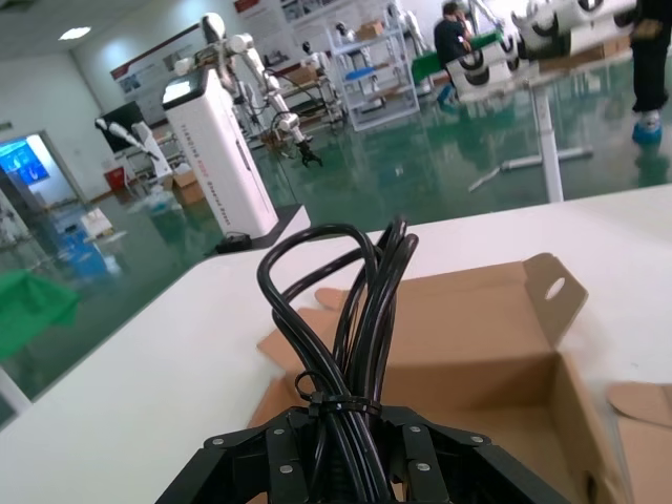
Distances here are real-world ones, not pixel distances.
line length pixel x=206, y=434 to pixel x=508, y=371 - 302 mm
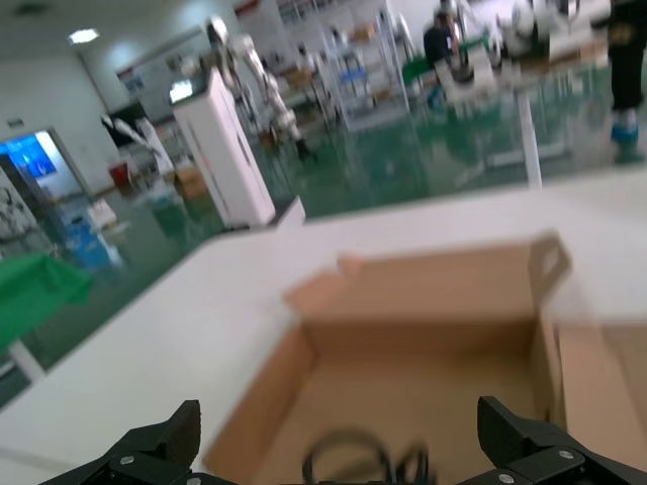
line length pixel x=249, y=307 to pixel x=134, y=407 - 204 mm
